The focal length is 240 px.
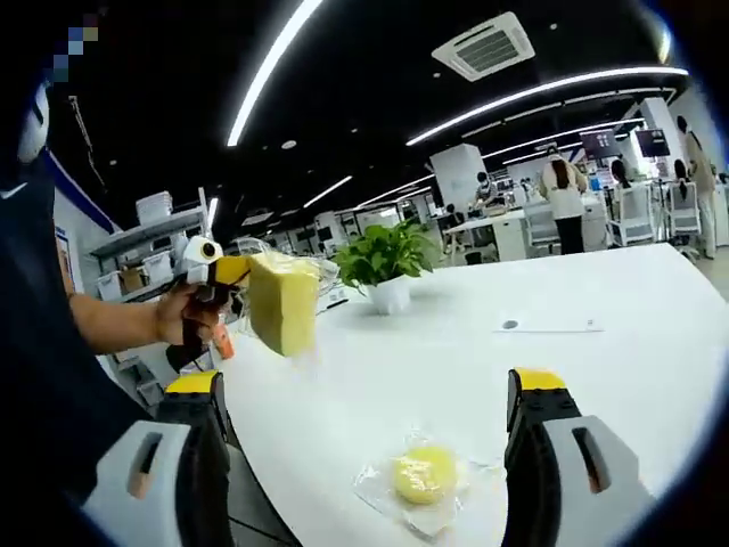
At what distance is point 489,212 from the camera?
12.194 ft

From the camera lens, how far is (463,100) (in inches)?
114.95

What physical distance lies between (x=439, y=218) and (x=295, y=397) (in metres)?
5.483

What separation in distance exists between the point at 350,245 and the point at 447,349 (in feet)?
1.568

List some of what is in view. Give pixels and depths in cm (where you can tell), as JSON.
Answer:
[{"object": "rectangular yellow silicone block", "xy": [281, 303], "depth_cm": 18.4}, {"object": "round yellow block", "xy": [424, 474]}, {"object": "potted green plant", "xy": [385, 264]}, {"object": "white table", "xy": [456, 353], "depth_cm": 48.3}, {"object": "small round port", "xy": [510, 325], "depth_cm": 49.8}]

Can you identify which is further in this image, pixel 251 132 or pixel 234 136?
pixel 251 132

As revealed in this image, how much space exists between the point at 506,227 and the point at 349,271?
105.67 inches

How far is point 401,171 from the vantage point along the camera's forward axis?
18.618ft

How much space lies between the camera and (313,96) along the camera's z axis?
7.572 ft

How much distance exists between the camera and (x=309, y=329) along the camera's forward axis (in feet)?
0.661

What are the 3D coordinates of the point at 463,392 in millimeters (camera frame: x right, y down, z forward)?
(170, 219, 358)

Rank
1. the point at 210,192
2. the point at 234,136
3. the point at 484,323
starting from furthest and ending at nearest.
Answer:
the point at 210,192 → the point at 234,136 → the point at 484,323

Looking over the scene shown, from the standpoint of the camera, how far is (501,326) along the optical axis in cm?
51.3

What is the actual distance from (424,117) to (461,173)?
214.1cm

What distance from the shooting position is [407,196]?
19.127 ft

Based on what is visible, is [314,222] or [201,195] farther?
[314,222]

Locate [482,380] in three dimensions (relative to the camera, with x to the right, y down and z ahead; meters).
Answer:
(0.212, 0.204, 0.367)

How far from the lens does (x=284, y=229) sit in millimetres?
5565
